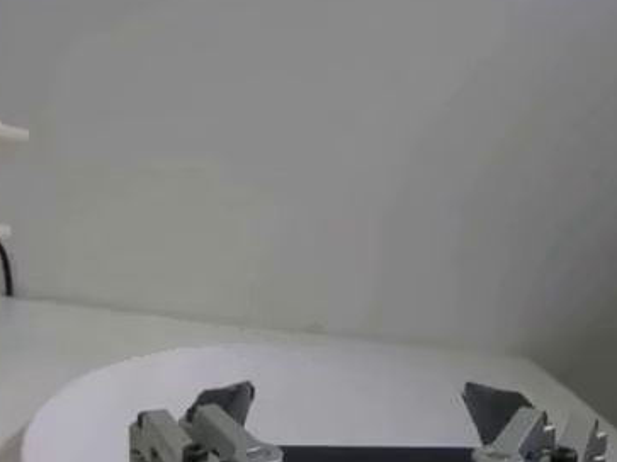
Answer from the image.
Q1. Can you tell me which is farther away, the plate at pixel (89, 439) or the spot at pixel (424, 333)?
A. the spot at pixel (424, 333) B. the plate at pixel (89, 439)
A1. A

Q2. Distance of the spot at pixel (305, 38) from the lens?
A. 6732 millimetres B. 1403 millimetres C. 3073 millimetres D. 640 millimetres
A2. D

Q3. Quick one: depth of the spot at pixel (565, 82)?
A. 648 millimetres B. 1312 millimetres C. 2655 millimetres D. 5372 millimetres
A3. A

